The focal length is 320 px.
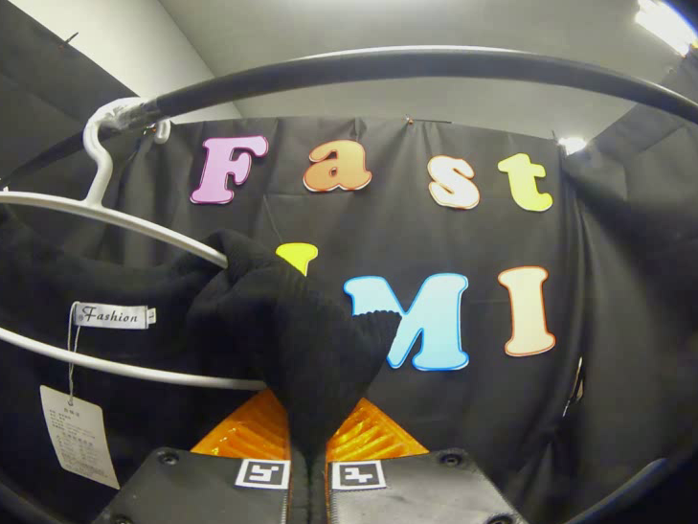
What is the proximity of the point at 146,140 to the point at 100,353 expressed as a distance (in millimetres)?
1402

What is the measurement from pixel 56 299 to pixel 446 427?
2.834ft

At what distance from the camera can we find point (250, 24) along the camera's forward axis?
1.50m

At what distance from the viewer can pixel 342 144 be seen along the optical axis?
1.07 m

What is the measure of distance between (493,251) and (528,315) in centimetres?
24.3

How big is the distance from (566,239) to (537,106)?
1.95 m

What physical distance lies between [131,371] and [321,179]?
97.2 cm

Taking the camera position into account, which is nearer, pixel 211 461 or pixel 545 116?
pixel 211 461

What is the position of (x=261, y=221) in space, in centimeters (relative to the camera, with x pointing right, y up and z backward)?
(-28.2, 14.8, -95.9)

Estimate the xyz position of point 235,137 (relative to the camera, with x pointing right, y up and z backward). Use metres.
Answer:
(-0.449, 0.568, -1.077)

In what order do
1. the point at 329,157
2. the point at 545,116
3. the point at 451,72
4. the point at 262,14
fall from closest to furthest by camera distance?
1. the point at 451,72
2. the point at 329,157
3. the point at 262,14
4. the point at 545,116

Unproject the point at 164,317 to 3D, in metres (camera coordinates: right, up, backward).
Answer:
(-0.106, -0.039, -0.153)

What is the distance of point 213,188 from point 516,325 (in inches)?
43.94

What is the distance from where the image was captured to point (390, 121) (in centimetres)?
113.5

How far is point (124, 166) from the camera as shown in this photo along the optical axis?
39.95 inches

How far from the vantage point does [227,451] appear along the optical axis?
0.07 m

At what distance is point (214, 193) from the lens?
0.99 meters

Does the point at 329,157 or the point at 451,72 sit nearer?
the point at 451,72

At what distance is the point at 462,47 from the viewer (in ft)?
0.32

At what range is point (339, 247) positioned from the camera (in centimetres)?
91.5

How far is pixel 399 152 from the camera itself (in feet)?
3.46

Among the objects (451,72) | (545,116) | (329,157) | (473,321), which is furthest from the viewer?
(545,116)

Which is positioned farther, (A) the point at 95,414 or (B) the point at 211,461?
(A) the point at 95,414
